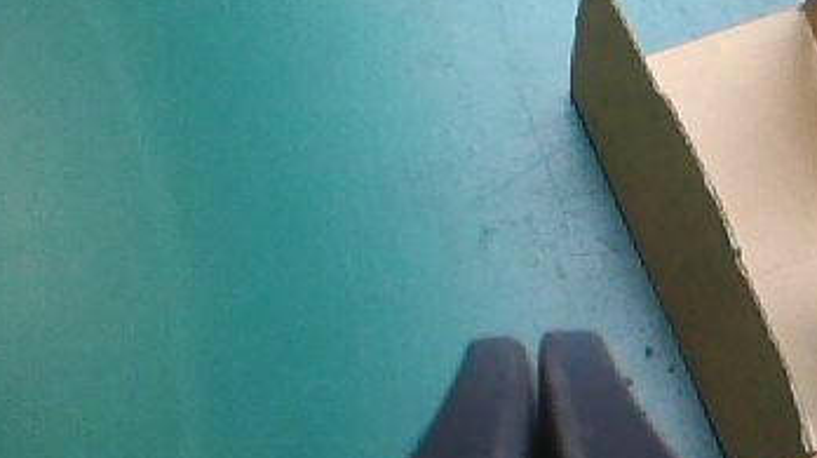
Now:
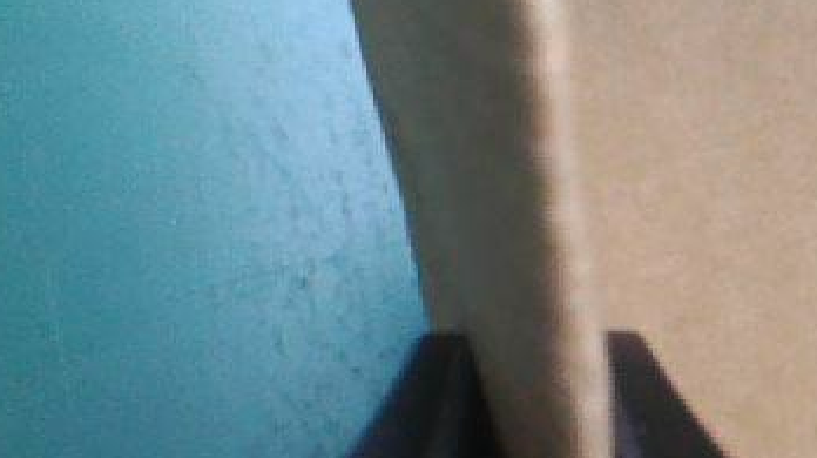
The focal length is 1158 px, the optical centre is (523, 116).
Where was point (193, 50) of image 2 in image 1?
out of view
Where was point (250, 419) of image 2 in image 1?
hidden
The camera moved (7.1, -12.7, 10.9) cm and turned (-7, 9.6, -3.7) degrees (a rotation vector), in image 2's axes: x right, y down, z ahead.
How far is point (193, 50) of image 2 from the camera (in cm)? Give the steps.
Same point in image 1: out of view, so can't triangulate
Estimated depth ~ 40.1 cm
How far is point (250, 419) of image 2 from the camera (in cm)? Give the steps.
Same point in image 1: hidden, so can't triangulate
Estimated depth ~ 36.4 cm
